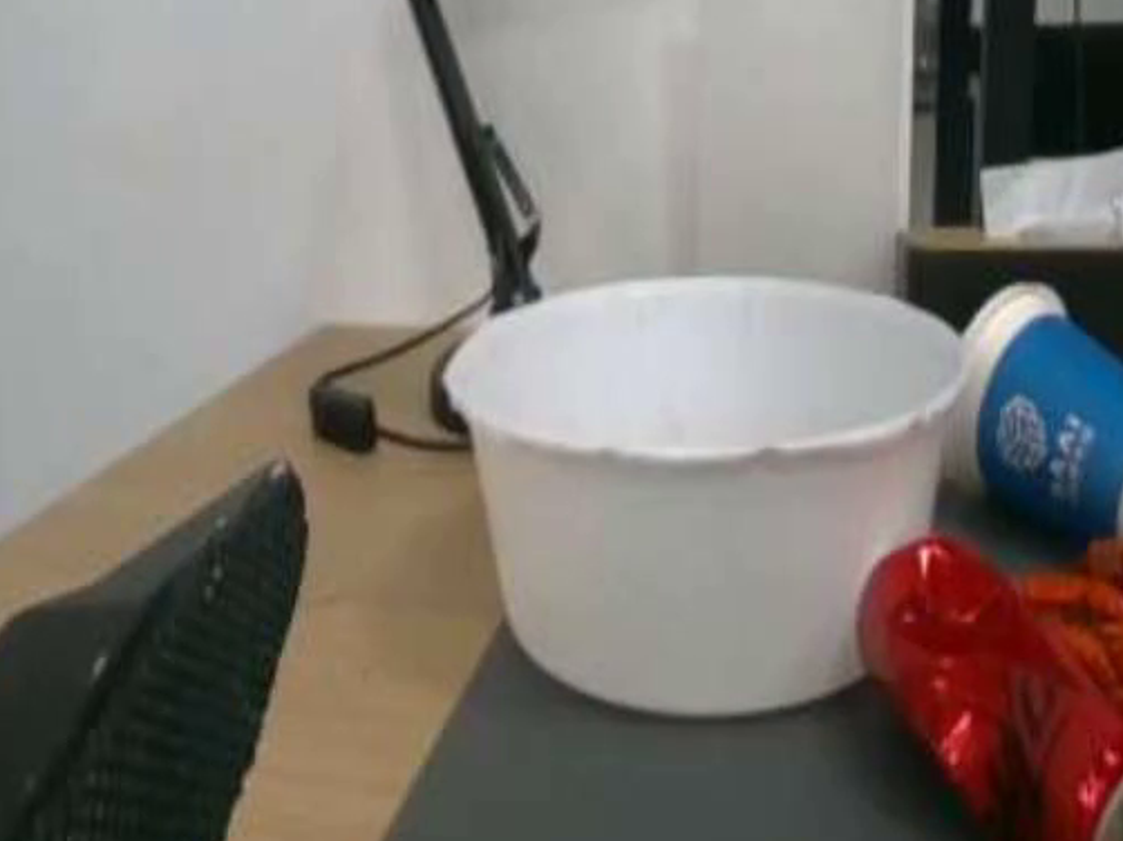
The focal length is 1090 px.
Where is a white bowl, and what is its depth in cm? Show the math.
Position in the image: (638, 506)
Endpoints: (484, 496), (931, 496)
Size in pixels = 931 - 484 = 447 px
Actual size: about 17.4 cm
Distance = focal length * actual size / size in pixels = 1090 * 17.4 / 447 = 42.4 cm
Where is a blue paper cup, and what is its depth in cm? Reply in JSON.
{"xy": [1063, 435], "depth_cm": 51.2}
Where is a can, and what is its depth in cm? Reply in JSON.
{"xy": [1101, 792], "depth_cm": 29.8}
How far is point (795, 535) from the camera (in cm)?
39.2
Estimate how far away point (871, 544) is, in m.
0.407
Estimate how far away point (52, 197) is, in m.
0.972
